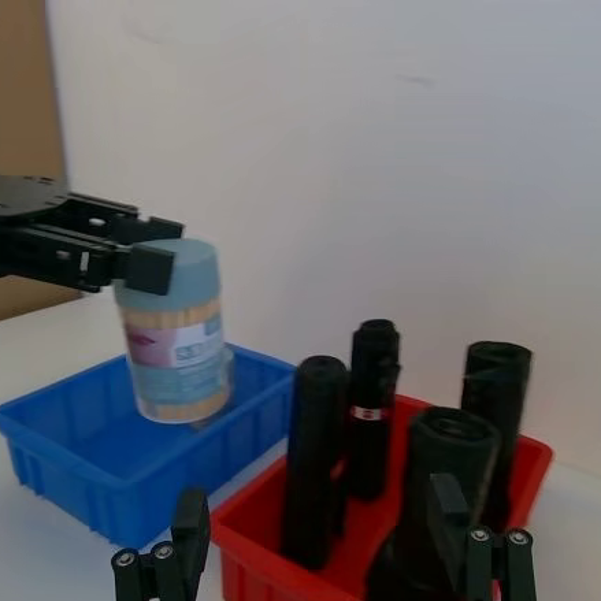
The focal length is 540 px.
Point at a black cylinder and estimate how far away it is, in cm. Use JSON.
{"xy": [315, 448], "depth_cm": 35.5}
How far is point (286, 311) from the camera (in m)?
0.70
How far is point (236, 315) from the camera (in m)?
0.76
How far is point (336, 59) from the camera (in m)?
0.56
